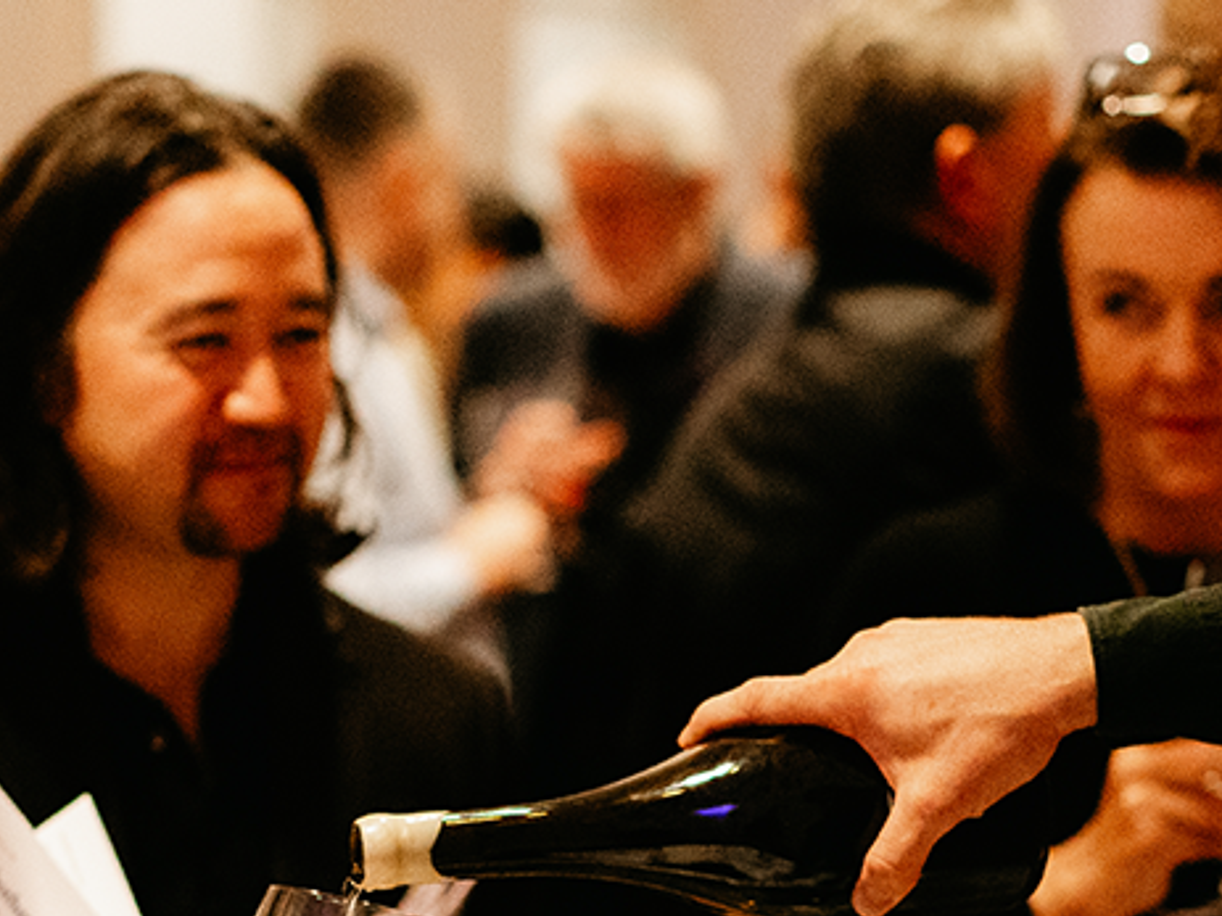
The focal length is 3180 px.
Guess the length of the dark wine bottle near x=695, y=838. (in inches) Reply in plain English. The real-world length of the dark wine bottle near x=695, y=838 comes to approximately 10.5 in.
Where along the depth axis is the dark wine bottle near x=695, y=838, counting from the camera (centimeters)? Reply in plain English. The dark wine bottle near x=695, y=838 is at a depth of 123.9 cm.
